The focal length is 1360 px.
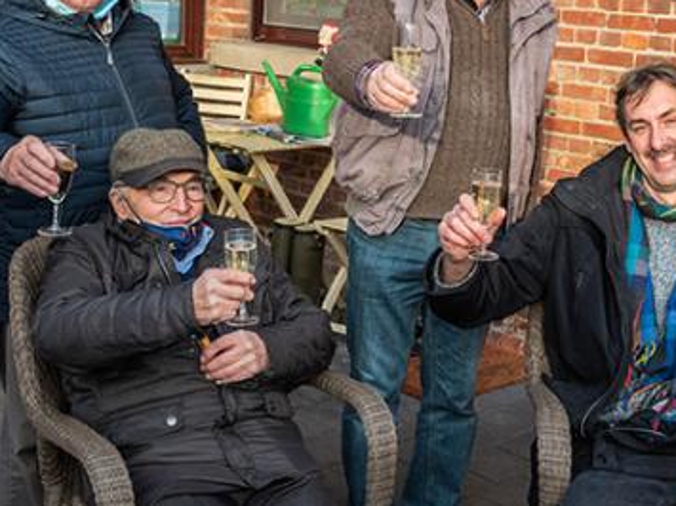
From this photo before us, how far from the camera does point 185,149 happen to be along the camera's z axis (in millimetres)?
3058

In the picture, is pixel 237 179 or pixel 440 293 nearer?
pixel 440 293

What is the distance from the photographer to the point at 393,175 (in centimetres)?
356

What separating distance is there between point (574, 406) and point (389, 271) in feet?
2.27

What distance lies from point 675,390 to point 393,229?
890 mm

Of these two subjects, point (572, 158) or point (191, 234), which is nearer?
point (191, 234)

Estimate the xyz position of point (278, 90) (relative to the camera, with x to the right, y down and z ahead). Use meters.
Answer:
(-0.30, -0.83, 6.91)

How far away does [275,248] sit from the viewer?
6837mm

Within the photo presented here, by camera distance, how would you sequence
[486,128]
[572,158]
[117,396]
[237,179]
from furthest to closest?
[237,179] > [572,158] > [486,128] > [117,396]

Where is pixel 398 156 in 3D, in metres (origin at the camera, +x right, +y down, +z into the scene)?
(0.16, -0.25, 3.55)

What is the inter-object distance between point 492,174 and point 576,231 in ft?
1.34

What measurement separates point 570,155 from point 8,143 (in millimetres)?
3072

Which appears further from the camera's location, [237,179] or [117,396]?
[237,179]

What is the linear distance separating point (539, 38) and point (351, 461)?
126cm

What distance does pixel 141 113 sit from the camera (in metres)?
3.49

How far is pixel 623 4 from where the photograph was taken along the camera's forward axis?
5425 mm

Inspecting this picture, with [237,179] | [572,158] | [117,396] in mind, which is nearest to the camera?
[117,396]

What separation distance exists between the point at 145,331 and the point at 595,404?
1.05 m

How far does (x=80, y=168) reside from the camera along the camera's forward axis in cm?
340

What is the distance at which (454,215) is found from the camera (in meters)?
2.92

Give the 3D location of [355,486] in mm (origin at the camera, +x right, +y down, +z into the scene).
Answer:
(47, 633, 3725)

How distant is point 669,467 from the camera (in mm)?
3077

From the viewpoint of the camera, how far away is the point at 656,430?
10.1 ft
